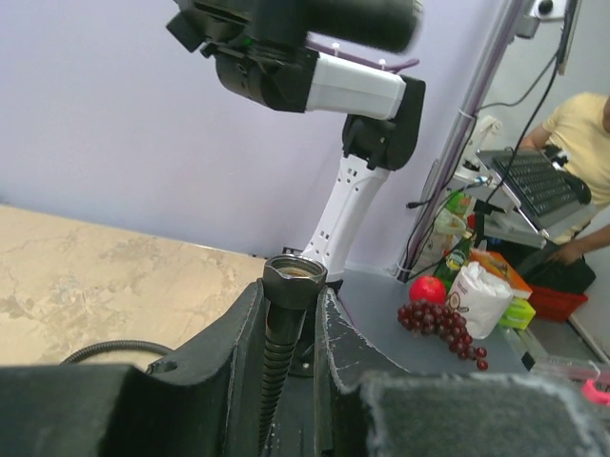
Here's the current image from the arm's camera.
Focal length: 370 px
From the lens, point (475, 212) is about 123.7 centimetres away.
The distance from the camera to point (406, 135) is 50.6 centimetres.
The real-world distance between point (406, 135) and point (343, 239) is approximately 17.4 centimetres.
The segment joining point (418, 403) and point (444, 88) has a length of 83.0 centimetres.
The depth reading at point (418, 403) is 3.1 centimetres.
